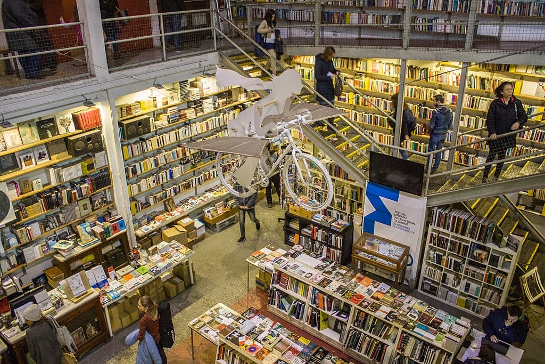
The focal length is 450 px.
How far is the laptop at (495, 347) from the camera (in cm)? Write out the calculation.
Edges: (481, 339), (507, 350)
Physical size ≈ 33.8 cm
Size in the image = sqrt((507 - 481)^2 + (350 - 339)^2) = 28 px
Depth = focal length * physical size / size in the image = 450 * 33.8 / 28 = 543.2 cm
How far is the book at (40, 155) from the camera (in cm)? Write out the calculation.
Edges: (38, 145), (43, 162)
Physical size ≈ 29.1 cm
Size in the image = sqrt((43 - 38)^2 + (162 - 145)^2) = 18 px
Depth = focal length * physical size / size in the image = 450 * 29.1 / 18 = 727.5 cm
